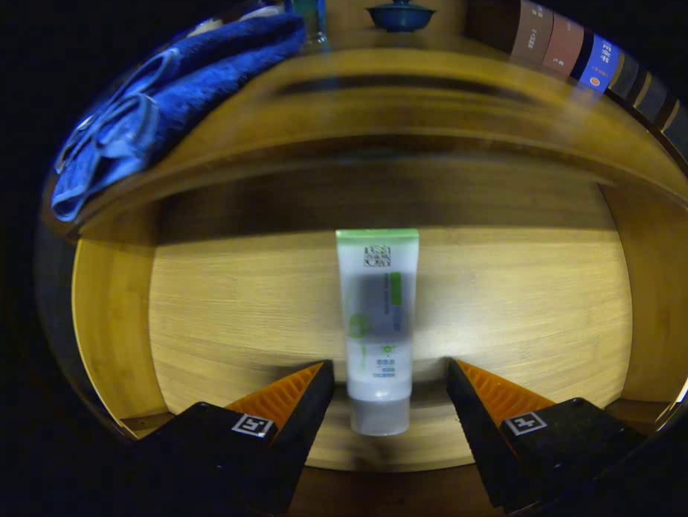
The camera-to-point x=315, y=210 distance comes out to 18.1 centimetres.
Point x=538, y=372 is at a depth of 11.4 centimetres.
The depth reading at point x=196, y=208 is 20.6 centimetres.
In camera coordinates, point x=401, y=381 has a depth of 12.1 centimetres.
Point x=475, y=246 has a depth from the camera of 15.6 centimetres.
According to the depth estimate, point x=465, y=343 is 13.6 centimetres from the camera.
